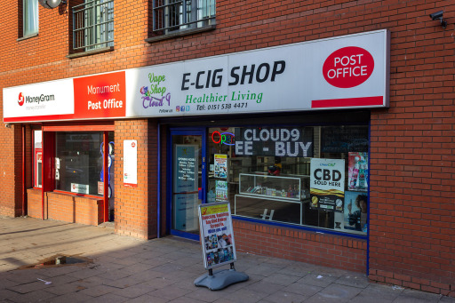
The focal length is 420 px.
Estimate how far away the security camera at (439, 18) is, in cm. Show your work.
Opposite edges: (438, 11), (443, 28)
Physical span ≈ 22.7 cm
Span in pixels = √((443 − 438)² + (28 − 11)²) = 18 px
Distance = focal length × physical span / span in pixels = 420 × 22.7 / 18 = 529.7 cm
